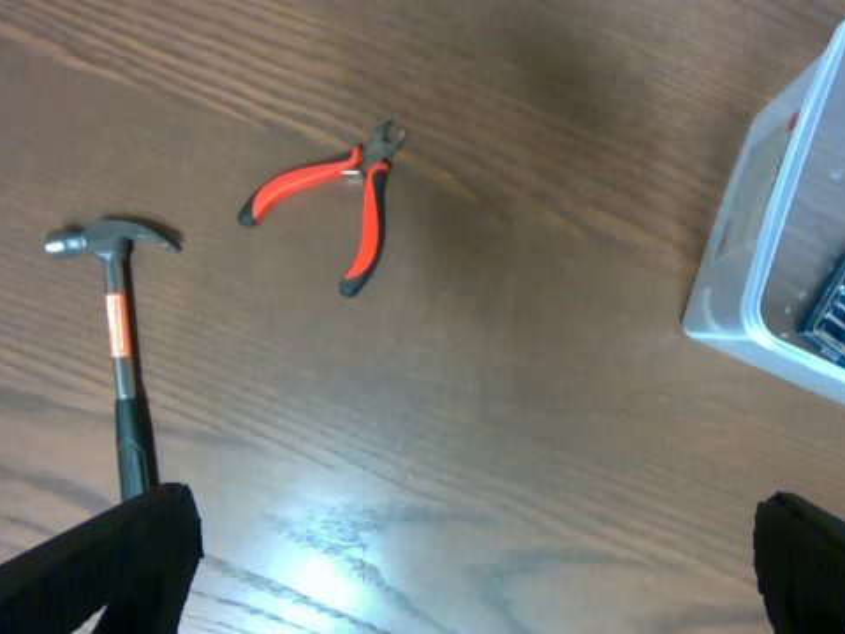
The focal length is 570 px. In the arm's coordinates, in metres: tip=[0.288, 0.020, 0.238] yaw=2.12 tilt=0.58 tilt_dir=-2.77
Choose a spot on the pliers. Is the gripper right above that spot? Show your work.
Pliers: at (367, 161)
Spot straight below the gripper: (426, 423)
Offset right in the image ≈ -0.039 m
Offset up in the image ≈ 0.159 m
Image right, in the arm's axes = (cos(yaw), sin(yaw)) = (cos(2.12), sin(2.12)) = (-0.522, 0.853)
Image up, in the arm's axes = (-sin(yaw), cos(yaw)) = (-0.853, -0.522)
Move = offset right × image right + offset up × image up = -0.039 × (-0.522, 0.853) + 0.159 × (-0.853, -0.522) = (-0.115, -0.116) m
Target = tip + move = (0.288, 0.020) + (-0.115, -0.116) = (0.173, -0.096) m
Length of the move = √((-0.115)² + (-0.116)²) = 0.163 m
Lined up (within 0.02 m)? 0.163 ≥ 0.02, so no
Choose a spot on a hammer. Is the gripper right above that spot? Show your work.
Hammer: at (106, 238)
Spot straight below the gripper: (426, 423)
Offset right in the image ≈ -0.184 m
Offset up in the image ≈ 0.105 m
Image right, in the arm's axes = (cos(yaw), sin(yaw)) = (cos(2.12), sin(2.12)) = (-0.522, 0.853)
Image up, in the arm's axes = (-sin(yaw), cos(yaw)) = (-0.853, -0.522)
Move = offset right × image right + offset up × image up = -0.184 × (-0.522, 0.853) + 0.105 × (-0.853, -0.522) = (0.006, -0.212) m
Target = tip + move = (0.288, 0.020) + (0.006, -0.212) = (0.294, -0.192) m
Length of the move = √(0.006² + (-0.212)²) = 0.212 m
Lined up (within 0.02 m)? 0.212 ≥ 0.02, so no
